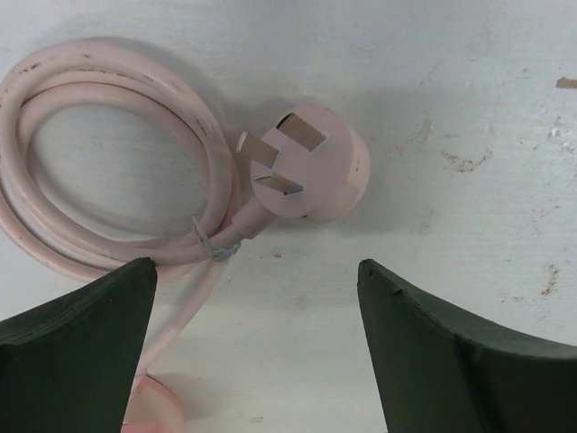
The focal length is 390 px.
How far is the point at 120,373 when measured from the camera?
11.2 cm

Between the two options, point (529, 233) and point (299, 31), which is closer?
point (299, 31)

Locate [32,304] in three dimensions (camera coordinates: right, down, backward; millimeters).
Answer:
(-124, 42, -180)

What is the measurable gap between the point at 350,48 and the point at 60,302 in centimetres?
11.3

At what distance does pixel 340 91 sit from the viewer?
135mm

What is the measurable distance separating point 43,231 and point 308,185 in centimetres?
11.5

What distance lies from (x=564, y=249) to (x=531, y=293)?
0.089 ft

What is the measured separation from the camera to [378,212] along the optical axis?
0.532 feet

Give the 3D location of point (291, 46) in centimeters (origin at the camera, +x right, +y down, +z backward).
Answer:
(0.1, -5.5, -12.6)

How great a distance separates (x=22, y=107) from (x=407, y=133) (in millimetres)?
136

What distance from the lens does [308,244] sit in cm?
16.9

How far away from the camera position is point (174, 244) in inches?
6.26

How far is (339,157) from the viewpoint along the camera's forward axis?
112 mm

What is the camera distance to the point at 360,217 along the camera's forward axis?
0.16 metres

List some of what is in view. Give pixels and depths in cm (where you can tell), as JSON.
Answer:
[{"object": "coiled pink cable", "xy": [96, 162]}, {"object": "pale pink plug", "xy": [312, 162], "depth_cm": 11.4}]

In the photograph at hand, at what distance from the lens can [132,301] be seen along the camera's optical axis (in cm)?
12.1

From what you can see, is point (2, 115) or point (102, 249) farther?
point (102, 249)

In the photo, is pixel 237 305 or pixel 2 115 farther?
pixel 237 305
